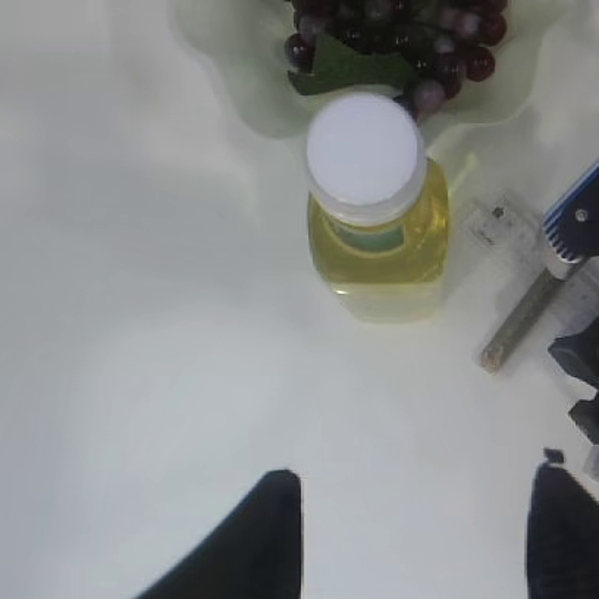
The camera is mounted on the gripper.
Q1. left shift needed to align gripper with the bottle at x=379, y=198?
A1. yes

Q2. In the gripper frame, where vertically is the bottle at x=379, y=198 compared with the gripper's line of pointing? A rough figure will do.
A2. up by 3 cm

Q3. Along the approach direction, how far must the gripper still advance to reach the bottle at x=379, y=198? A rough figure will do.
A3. 13 cm

